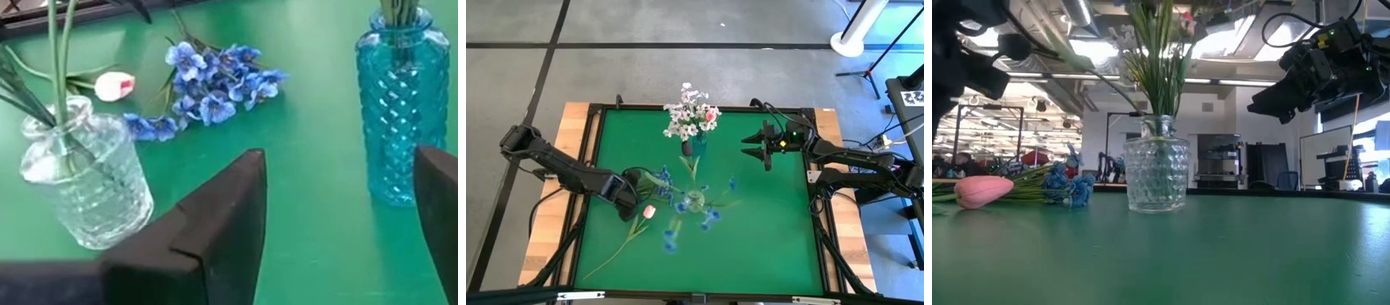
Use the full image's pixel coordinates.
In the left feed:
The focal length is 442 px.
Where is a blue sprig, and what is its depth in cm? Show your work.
Location: (206, 87)
Endpoints: (186, 39), (213, 124)
Size in the image = √((213 − 186)² + (124 − 39)²) = 89 px
Physical size ≈ 8.4 cm
Depth = focal length × physical size ÷ size in the image = 442 × 8.4 ÷ 89 = 41.7 cm
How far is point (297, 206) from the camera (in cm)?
32.6
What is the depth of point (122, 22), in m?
0.685
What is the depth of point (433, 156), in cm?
9.6
